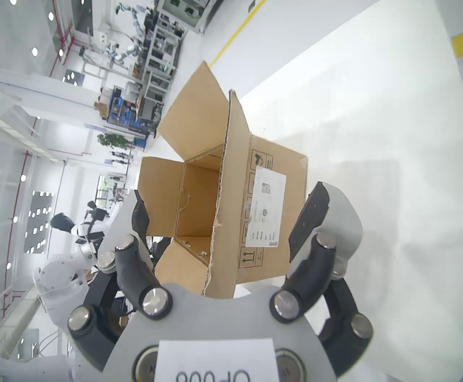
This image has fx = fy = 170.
The overall length of the white label at (266, 211) works out to 0.13 m.
The distance from the camera to the white label at (266, 211) is 0.28 m.
